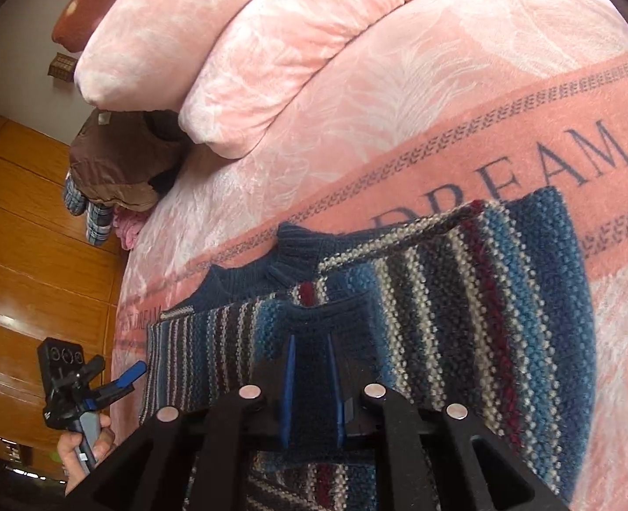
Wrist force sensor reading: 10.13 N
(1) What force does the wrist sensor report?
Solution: 10.13 N
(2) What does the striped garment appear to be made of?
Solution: Knitted yarn
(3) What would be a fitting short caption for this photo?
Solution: Gripper over a striped sweater on a bed
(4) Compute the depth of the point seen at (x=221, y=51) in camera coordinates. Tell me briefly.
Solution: I'd estimate 0.273 metres.
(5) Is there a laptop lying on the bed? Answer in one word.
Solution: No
